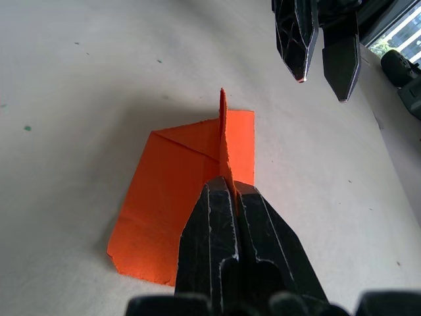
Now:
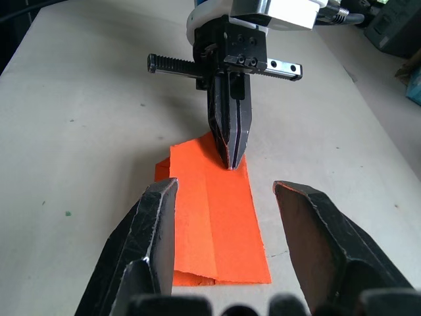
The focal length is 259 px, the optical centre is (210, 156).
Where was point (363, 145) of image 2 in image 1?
[376, 189]
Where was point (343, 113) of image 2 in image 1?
[362, 151]
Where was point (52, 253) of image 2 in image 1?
out of view
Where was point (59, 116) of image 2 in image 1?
[64, 34]
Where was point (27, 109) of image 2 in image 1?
[31, 13]
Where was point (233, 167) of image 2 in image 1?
moved
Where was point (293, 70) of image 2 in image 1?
moved
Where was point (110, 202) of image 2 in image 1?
[84, 137]
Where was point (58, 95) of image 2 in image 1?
[72, 16]
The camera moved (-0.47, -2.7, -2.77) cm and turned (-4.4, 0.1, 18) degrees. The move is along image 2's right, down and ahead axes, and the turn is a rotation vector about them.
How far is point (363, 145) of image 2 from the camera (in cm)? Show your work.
In image 1: (376, 189)
Lens distortion: small
With the camera's turn undone = (376, 189) rotated by (4.4, -0.1, -18) degrees = (374, 117)
Parallax in y = 117 - 145 = -28 px
Pixels from centre = 117 - 156 = -39 px
Depth = (focal length * move down - pixels from centre * move ahead) / parallax = (259 * (-2.7) - (-39) * (-2.77)) / (-28) = (-699.3 - 108.03) / (-28) = -807.33 / (-28) = 28.8 cm
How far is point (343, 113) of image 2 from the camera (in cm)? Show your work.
In image 1: (362, 151)
Lens distortion: small
With the camera's turn undone = (362, 151) rotated by (4.4, -0.1, -18) degrees = (351, 84)
Parallax in y = 84 - 113 = -29 px
Pixels from centre = 84 - 156 = -72 px
Depth = (focal length * move down - pixels from centre * move ahead) / parallax = (259 * (-2.7) - (-72) * (-2.77)) / (-29) = (-699.3 - 199.44) / (-29) = -898.74 / (-29) = 31.0 cm
